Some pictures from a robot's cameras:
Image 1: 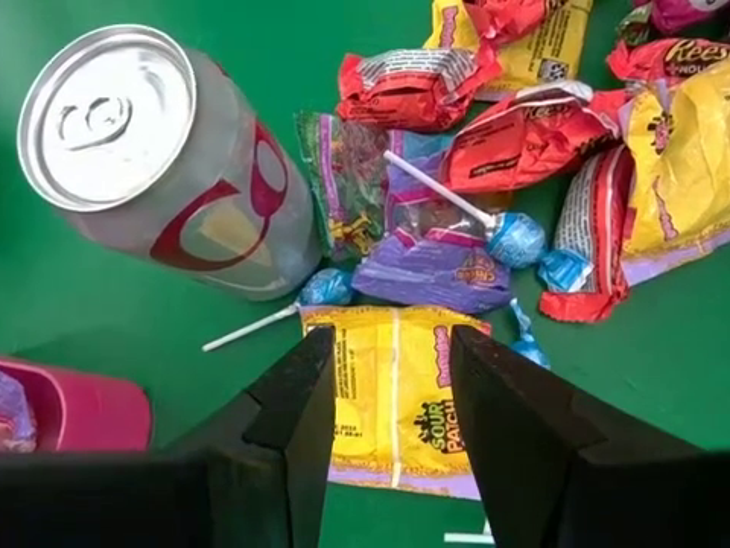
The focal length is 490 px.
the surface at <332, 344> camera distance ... 9.6 centimeters
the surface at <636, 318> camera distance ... 20.7 centimeters
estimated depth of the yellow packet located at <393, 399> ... 20.3 centimeters
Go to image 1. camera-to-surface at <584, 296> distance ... 20.2 centimeters
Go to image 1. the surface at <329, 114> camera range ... 25.3 centimeters
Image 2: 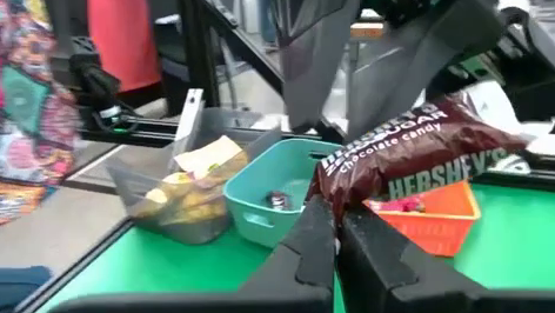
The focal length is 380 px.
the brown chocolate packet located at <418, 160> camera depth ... 9.4 centimeters
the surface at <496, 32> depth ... 14.3 centimeters
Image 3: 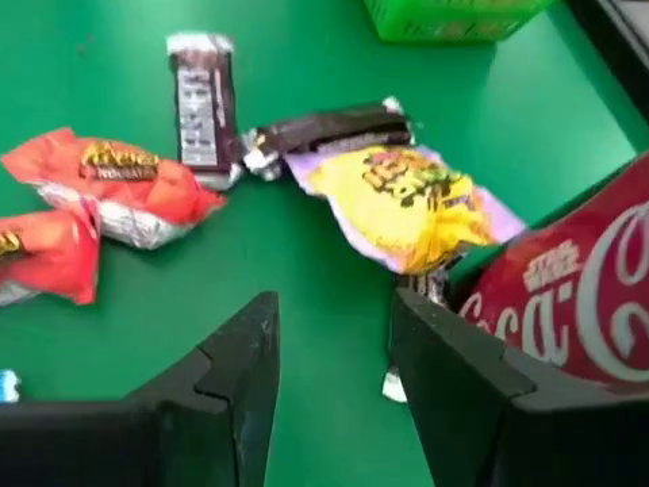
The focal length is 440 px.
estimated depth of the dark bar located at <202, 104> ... 18.8 centimeters
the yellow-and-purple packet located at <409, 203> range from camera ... 16.1 centimeters
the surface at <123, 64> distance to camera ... 19.7 centimeters
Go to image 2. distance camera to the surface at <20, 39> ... 220.6 centimeters
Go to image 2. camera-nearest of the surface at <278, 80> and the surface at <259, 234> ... The surface at <259, 234>
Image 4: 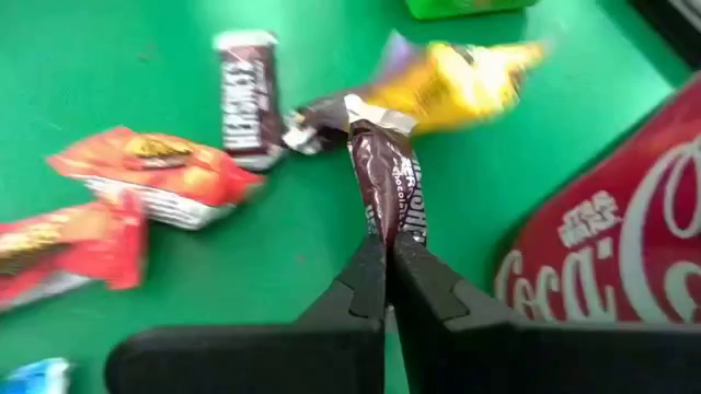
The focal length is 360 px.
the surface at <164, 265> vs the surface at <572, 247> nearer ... The surface at <572, 247>
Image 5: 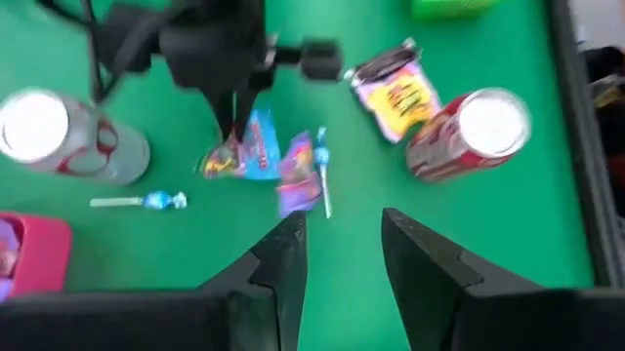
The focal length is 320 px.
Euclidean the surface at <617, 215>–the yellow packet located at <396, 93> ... 28.7 centimeters
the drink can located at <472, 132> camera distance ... 23.8 centimeters
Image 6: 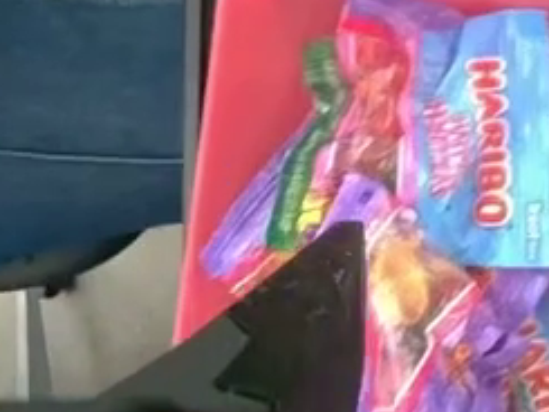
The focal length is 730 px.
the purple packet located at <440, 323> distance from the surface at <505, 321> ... 2.2 centimeters
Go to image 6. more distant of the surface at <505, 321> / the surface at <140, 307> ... The surface at <140, 307>
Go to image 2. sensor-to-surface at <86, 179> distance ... 245.3 centimeters
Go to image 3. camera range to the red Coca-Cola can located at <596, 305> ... 11.8 centimeters
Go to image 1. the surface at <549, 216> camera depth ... 22.1 centimeters
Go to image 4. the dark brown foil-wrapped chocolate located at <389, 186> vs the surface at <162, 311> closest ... The dark brown foil-wrapped chocolate located at <389, 186>
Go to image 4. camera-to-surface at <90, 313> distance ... 12.9 centimeters
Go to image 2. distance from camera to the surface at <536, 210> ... 42.6 centimeters
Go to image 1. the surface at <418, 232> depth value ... 20.5 centimeters
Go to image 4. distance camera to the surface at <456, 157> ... 17.6 centimeters
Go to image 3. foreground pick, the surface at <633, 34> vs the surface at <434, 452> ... The surface at <434, 452>
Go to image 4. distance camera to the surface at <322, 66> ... 19.6 centimeters
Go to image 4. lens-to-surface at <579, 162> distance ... 18.1 centimeters
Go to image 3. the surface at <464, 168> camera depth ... 22.9 centimeters
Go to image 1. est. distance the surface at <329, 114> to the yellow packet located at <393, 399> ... 14.5 centimeters
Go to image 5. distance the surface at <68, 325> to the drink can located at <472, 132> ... 25.7 centimeters
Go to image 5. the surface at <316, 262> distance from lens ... 34.1 centimeters
